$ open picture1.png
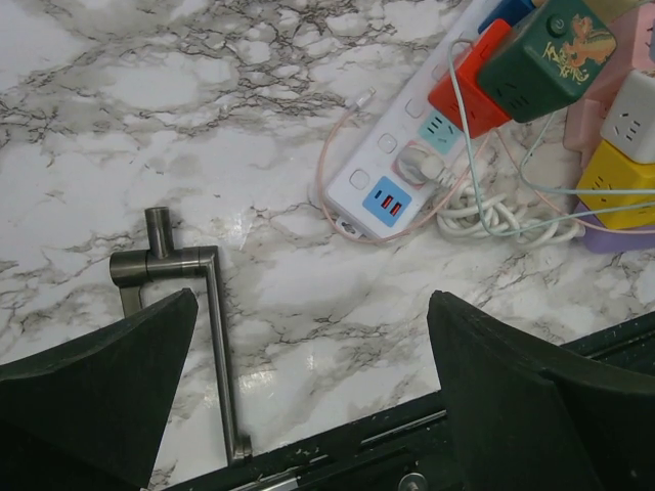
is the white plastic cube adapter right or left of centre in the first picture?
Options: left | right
right
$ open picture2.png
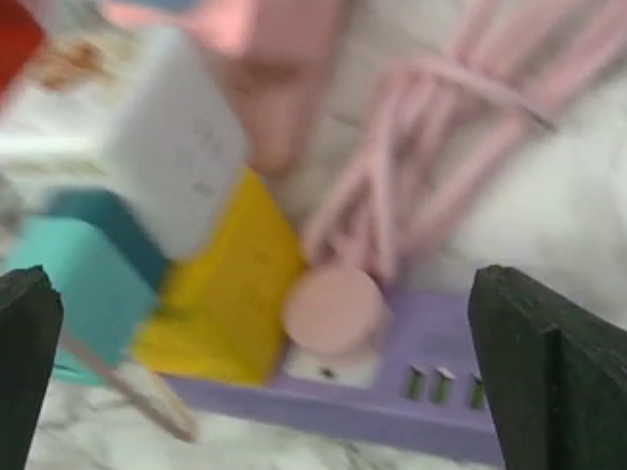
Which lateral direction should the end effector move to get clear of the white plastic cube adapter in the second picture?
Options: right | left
right
